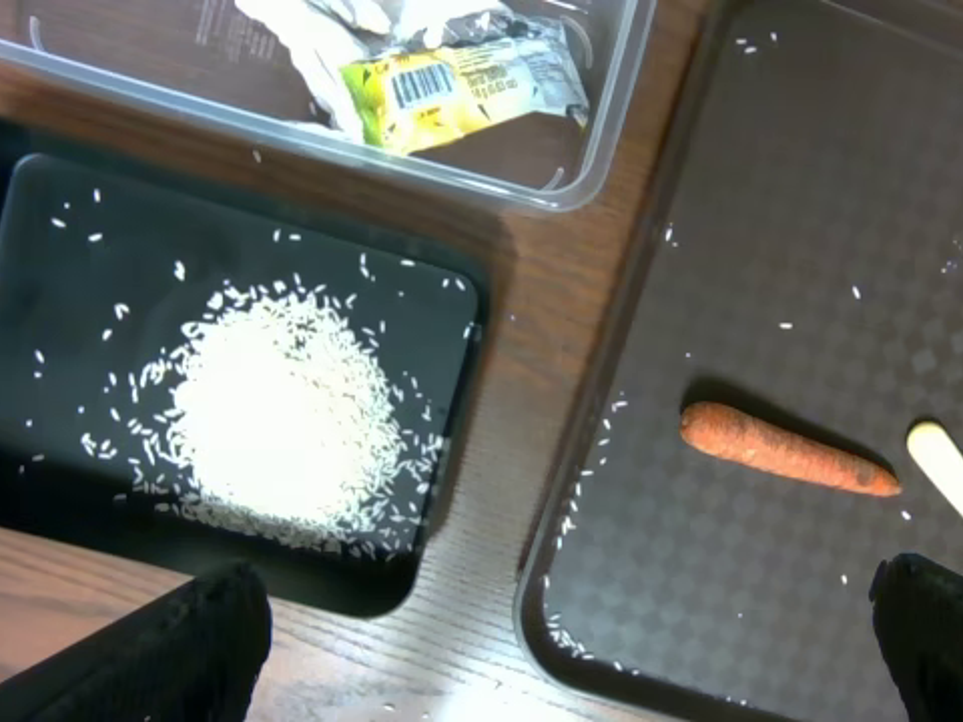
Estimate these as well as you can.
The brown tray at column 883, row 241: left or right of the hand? That's right.
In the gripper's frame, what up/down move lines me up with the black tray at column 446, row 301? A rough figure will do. Move the gripper 0.05 meters down.
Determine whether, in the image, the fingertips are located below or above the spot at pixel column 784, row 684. In the image, the fingertips are above the spot at pixel column 784, row 684.
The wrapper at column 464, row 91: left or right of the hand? That's left.
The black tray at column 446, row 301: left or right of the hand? That's left.
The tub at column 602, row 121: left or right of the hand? That's right.
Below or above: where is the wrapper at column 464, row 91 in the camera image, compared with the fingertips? In the camera image, the wrapper at column 464, row 91 is above the fingertips.
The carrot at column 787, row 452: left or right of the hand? That's right.
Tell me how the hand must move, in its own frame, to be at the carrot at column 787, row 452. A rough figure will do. You'd move 0.12 meters right, 0.12 meters down and 0.21 meters forward.
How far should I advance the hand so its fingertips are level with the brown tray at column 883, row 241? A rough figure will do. 0.28 meters more.
